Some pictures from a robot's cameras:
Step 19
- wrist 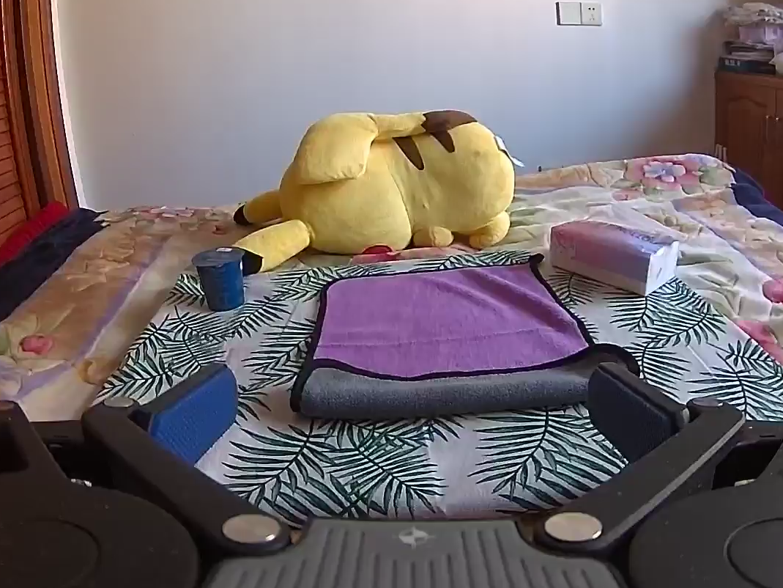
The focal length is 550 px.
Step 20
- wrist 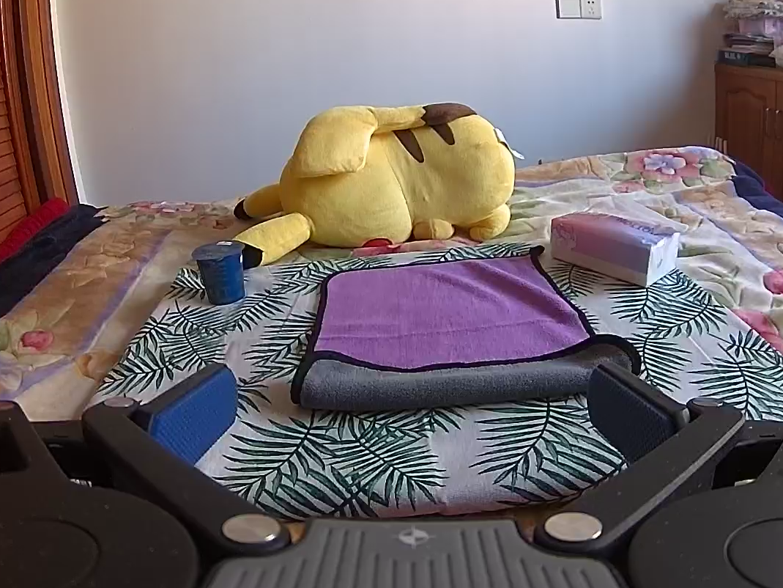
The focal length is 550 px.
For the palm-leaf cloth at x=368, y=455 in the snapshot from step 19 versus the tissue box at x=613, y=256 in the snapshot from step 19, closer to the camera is the palm-leaf cloth.
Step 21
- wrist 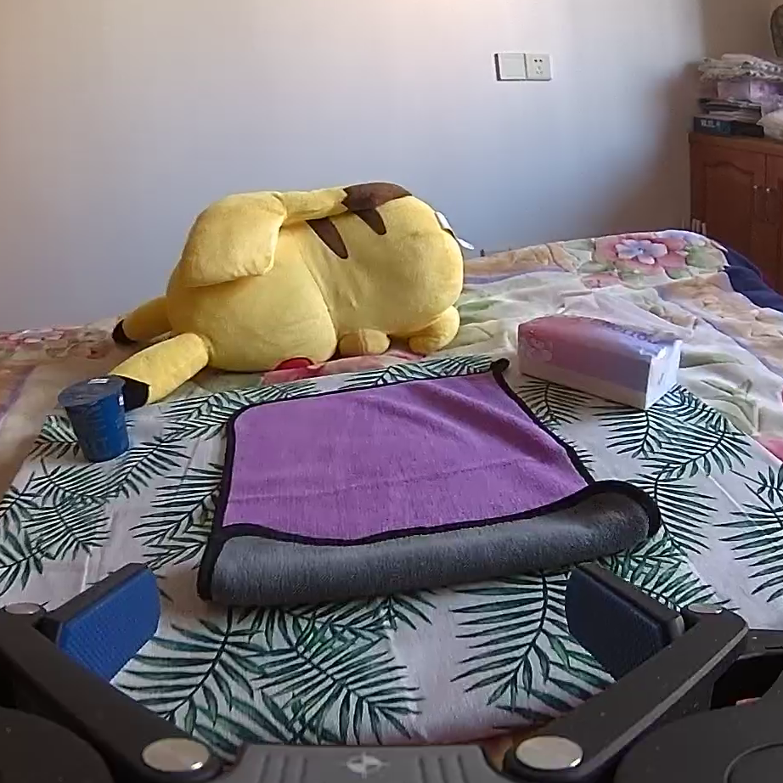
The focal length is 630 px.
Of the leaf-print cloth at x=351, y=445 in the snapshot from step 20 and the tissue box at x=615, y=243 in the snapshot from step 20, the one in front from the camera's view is the leaf-print cloth.
